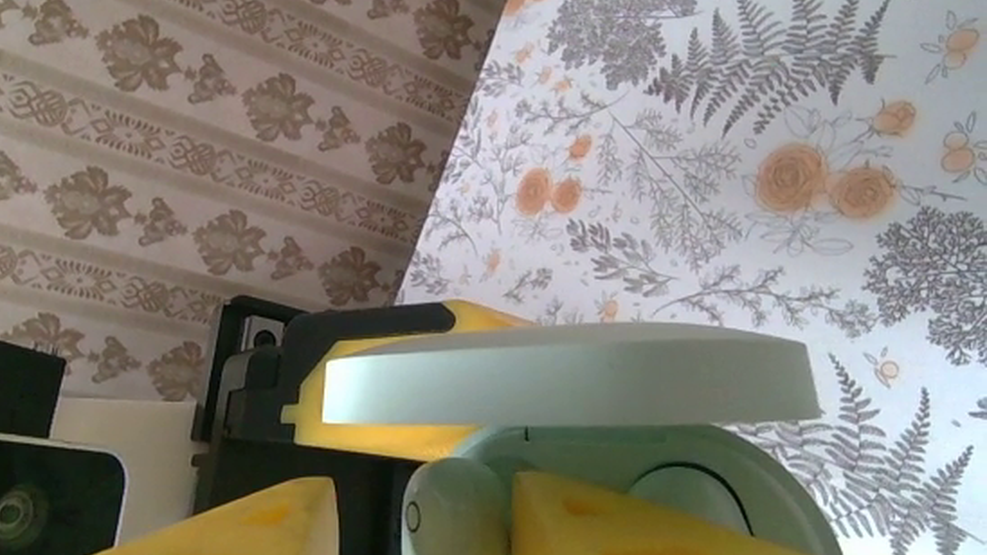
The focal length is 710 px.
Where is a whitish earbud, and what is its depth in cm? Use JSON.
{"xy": [456, 528], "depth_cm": 8.9}
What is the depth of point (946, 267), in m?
0.32
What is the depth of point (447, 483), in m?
0.09
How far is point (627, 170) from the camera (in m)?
0.49
